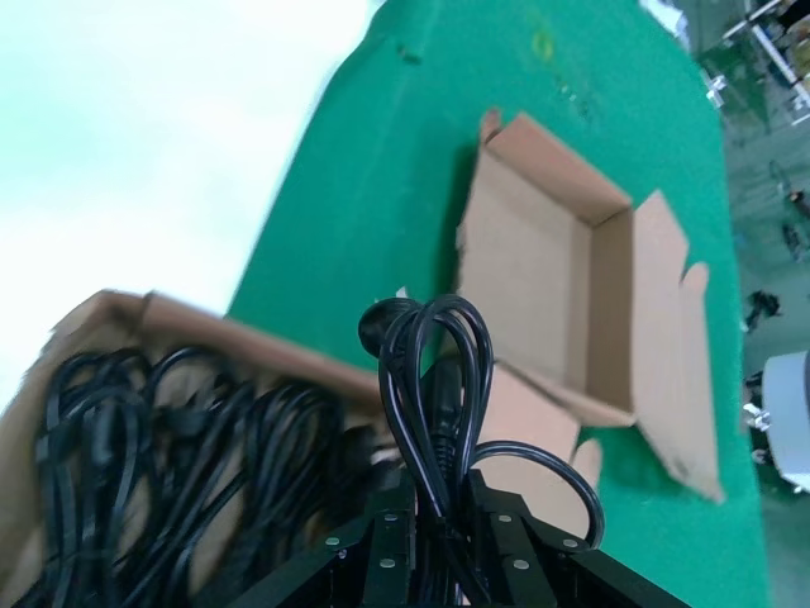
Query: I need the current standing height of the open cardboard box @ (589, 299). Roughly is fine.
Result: 0.05 meters
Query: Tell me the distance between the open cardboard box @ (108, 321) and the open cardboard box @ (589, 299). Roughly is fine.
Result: 0.45 meters
